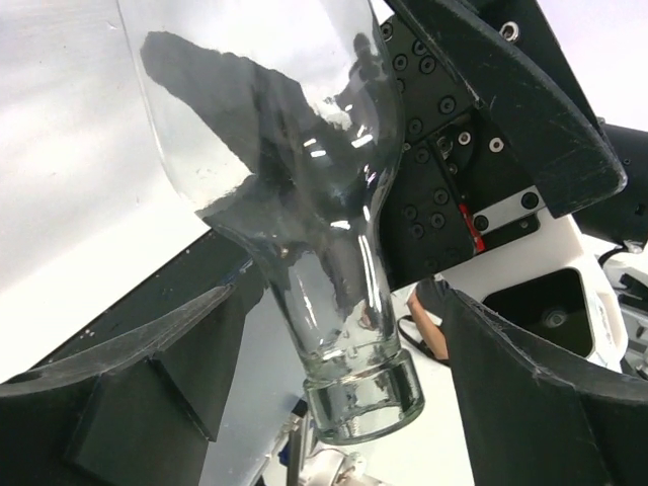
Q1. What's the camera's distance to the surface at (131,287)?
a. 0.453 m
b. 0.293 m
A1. b. 0.293 m

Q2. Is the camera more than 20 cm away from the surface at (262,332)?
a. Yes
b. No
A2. a. Yes

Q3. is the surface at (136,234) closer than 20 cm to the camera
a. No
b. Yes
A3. a. No

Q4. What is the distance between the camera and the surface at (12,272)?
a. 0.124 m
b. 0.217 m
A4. b. 0.217 m

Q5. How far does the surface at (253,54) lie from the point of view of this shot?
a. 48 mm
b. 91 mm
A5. b. 91 mm

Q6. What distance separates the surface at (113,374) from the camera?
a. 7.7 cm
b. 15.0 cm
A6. a. 7.7 cm

